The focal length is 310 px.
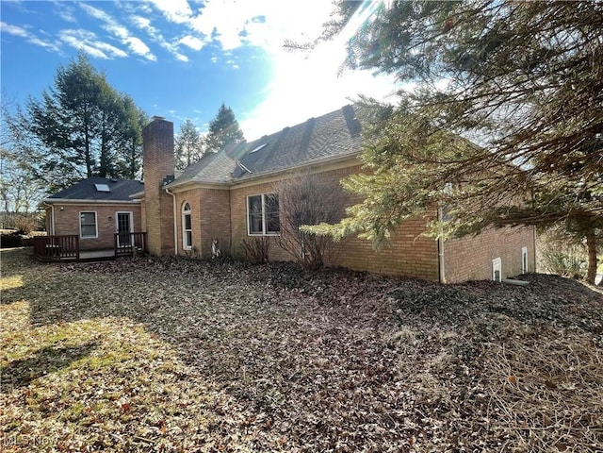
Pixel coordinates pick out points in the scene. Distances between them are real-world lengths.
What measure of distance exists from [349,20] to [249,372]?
387 centimetres

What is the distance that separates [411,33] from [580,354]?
3.89m

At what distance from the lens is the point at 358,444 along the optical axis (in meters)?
2.46

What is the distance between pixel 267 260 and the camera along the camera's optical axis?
11.0 metres

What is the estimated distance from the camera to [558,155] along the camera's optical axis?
10.3 ft

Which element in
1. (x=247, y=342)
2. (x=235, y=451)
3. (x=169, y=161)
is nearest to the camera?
(x=235, y=451)

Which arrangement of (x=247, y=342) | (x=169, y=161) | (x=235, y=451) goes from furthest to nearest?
(x=169, y=161) > (x=247, y=342) > (x=235, y=451)

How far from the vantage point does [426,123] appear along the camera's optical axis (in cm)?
339

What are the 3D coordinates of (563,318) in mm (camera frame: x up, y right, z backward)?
(-1455, 4156, -4887)

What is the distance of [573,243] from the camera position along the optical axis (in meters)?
4.21

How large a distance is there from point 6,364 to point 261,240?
7734 millimetres

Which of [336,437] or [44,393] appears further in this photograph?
[44,393]

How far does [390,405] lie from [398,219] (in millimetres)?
2073

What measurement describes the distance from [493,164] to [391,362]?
260 centimetres

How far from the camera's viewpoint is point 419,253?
24.0 feet

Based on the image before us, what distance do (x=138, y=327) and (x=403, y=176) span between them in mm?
4891

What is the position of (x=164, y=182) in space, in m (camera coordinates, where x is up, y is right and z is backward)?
(2.08, -6.49, -14.62)

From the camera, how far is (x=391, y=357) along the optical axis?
3869 mm

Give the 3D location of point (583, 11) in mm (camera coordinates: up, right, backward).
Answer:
(1674, 2204, -2410)

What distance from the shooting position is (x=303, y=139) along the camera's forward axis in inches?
487

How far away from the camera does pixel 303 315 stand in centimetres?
569

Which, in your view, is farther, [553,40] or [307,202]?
[307,202]

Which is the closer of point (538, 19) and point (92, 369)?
point (538, 19)
